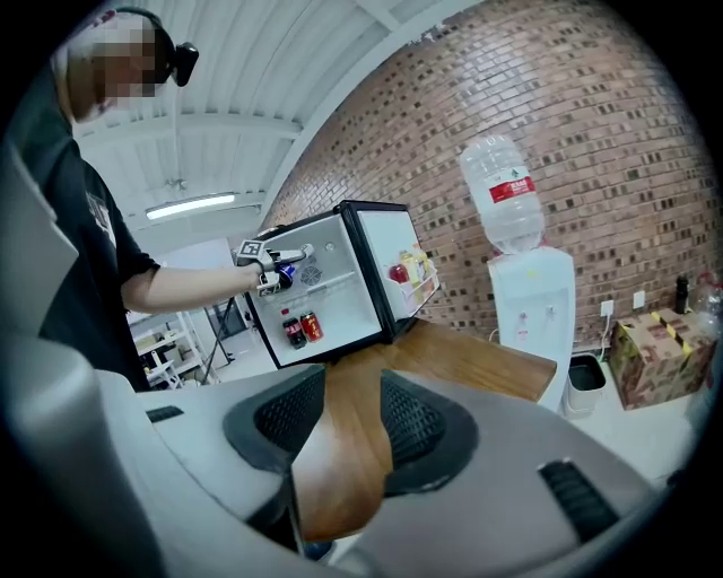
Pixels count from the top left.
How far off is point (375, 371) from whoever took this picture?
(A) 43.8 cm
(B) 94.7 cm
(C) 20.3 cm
A
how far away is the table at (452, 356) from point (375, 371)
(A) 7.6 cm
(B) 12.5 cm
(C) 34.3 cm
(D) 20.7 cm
D
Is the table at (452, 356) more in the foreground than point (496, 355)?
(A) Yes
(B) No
B
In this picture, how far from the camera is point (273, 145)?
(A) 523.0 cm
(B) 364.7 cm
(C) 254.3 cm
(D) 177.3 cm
D
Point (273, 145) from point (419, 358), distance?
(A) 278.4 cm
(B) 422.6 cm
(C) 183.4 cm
A
